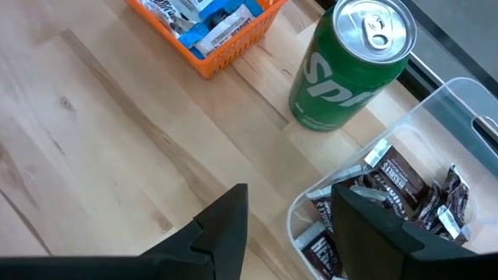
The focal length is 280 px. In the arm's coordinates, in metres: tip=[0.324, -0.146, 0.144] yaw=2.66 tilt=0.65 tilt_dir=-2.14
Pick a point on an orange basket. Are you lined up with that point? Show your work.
Orange basket: at (208, 65)
Going straight down, the gripper lands at: (271, 220)
Gap right in the picture ~ -0.056 m
Gap up in the picture ~ 0.123 m
Picture right, in the arm's axes = (cos(yaw), sin(yaw)) = (cos(2.66), sin(2.66)) = (-0.886, 0.463)
Picture up, in the arm's axes = (-sin(yaw), cos(yaw)) = (-0.463, -0.886)
Move = gap right * picture right + gap up * picture up = -0.056 * (-0.886, 0.463) + 0.123 * (-0.463, -0.886) = (-0.007, -0.135) m
New position = tip + move = (0.324, -0.146) + (-0.007, -0.135) = (0.317, -0.281) m
Distance to move = sqrt((-0.007)**2 + (-0.135)**2) = 0.135 m
Lined up (within 0.02 m)? 0.135 >= 0.02, so no
